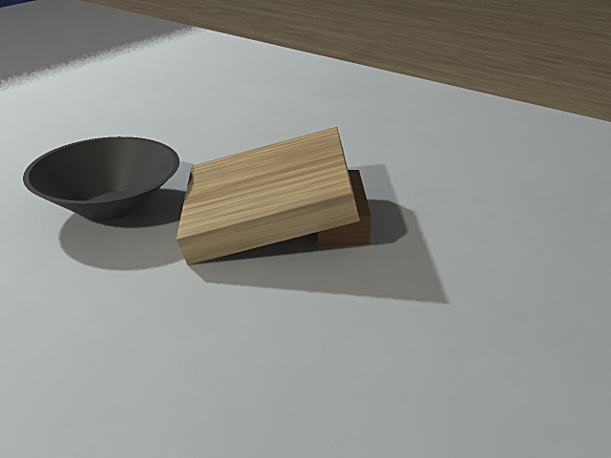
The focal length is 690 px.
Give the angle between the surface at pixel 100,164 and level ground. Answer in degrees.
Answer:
About 44°.
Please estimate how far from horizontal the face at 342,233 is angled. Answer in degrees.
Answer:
About 90°.
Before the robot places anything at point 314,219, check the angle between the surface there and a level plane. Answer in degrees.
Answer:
About 90°.
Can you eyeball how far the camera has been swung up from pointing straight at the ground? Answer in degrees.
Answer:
About 59°.
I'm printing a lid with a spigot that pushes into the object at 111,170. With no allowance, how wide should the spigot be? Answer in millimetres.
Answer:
About 102 millimeters.
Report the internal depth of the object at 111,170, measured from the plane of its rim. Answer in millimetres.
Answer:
About 30 millimeters.
